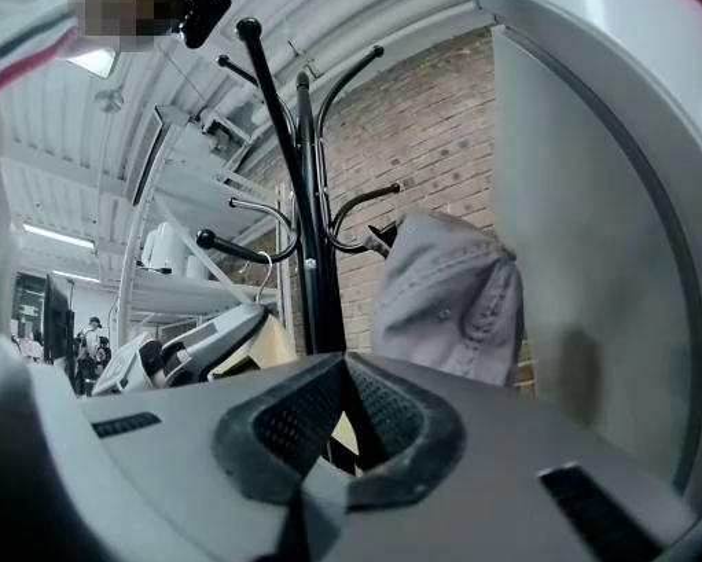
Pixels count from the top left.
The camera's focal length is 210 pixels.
- Please report the distance between the lens and the light grey garment at (451, 296). (in centimeters)
- 13.2 centimetres
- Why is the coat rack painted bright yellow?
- The coat rack isn't yellow; it is black.
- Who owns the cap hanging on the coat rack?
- The photo doesn't show who owns the cap, so I can't tell.
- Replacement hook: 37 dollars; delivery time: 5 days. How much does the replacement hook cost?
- The replacement hook costs 37 dollars.
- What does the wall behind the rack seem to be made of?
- Brick
- How far back from the lens is point (460, 308) in centimeters?
- 13.4 centimetres
